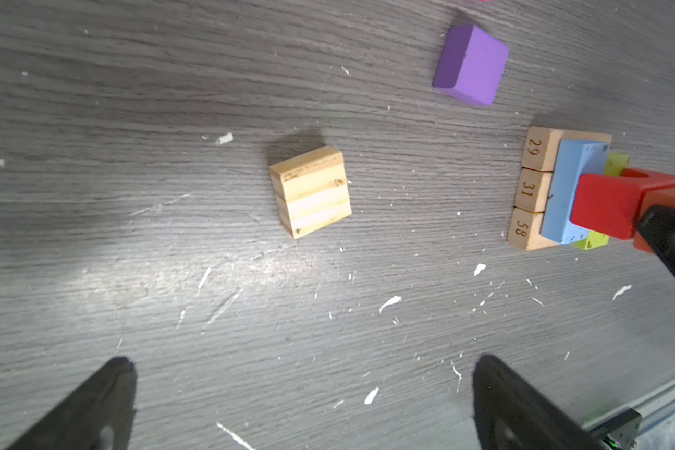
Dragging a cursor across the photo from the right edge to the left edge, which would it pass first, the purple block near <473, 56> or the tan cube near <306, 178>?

the purple block

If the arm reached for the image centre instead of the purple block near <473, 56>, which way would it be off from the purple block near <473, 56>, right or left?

left

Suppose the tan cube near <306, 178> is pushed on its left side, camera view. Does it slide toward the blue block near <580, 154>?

yes

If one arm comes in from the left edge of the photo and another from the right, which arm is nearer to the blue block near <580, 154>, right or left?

right

